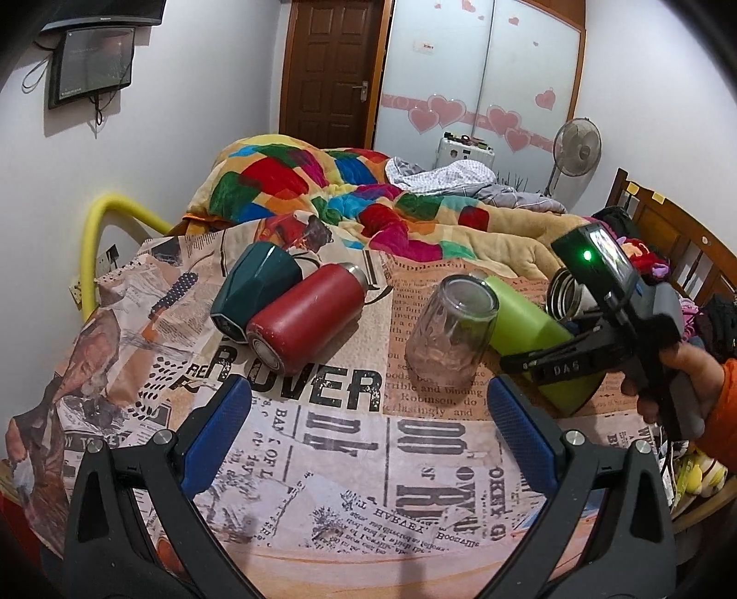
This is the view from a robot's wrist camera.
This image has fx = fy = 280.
depth to the surface at (418, 94):
1615 mm.
line length the surface at (470, 202) to the surface at (178, 403):
795 mm.
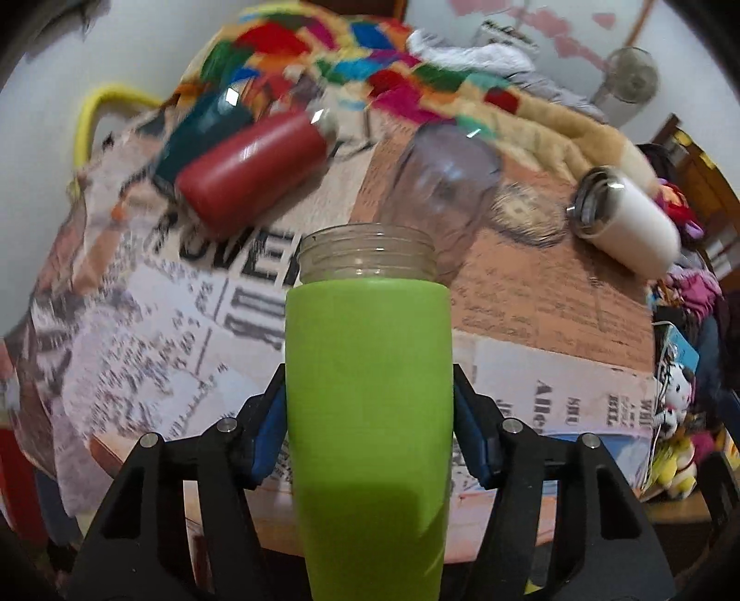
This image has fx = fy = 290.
depth to the surface at (357, 332):
81 mm.
line length the surface at (136, 359) to the surface at (270, 78):
439 mm.
